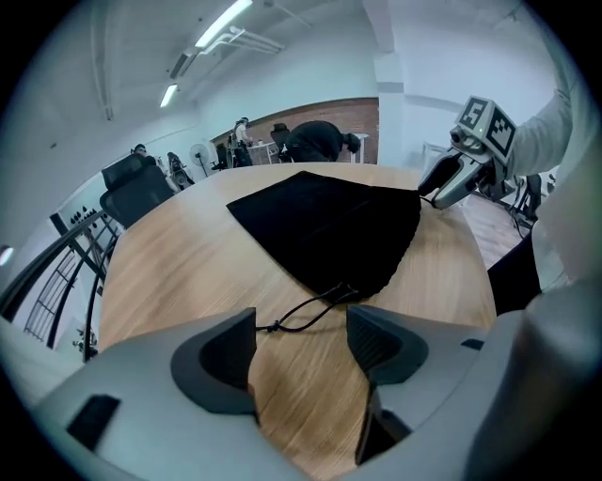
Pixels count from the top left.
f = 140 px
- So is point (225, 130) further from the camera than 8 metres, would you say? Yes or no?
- No.
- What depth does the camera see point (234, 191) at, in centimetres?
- 42.0 centimetres.
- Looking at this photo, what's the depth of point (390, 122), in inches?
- 67.4 inches.
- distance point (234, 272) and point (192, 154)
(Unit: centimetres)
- 584.4 centimetres.
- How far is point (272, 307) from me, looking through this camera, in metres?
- 0.127 metres.
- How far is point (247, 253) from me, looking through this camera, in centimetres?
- 19.0 centimetres.
